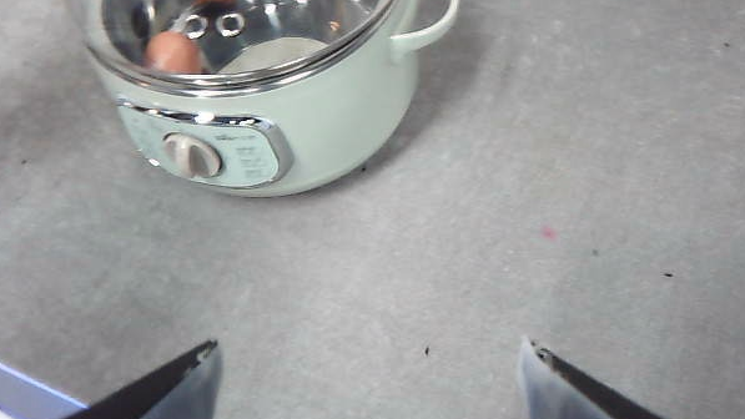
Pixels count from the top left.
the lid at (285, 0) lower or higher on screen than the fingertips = higher
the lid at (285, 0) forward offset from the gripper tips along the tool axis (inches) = 16.2
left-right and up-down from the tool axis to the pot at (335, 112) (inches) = 1.2 to the left and 0.8 up
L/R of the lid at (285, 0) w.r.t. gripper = left
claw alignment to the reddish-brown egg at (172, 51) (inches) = 6.1 to the left and 2.2 up
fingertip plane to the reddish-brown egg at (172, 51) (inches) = 13.1
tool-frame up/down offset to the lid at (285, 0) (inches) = 3.7 up
